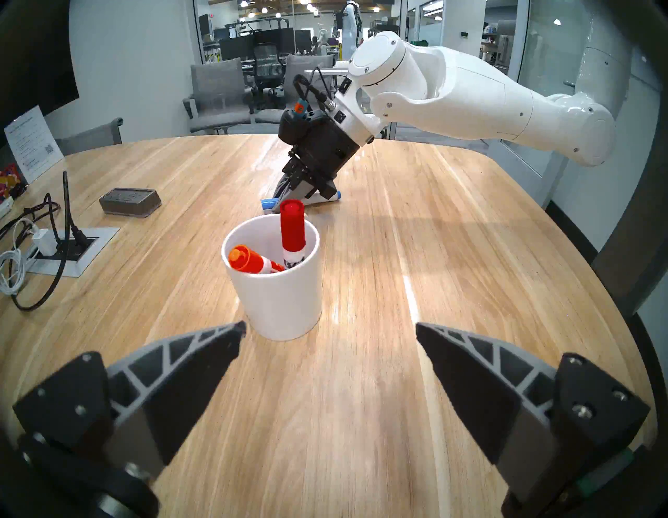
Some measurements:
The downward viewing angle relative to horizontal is 43 degrees.
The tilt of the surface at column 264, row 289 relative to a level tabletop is 89 degrees.
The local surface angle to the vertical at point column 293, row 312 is 0 degrees.
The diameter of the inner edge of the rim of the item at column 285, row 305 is 7.1cm.
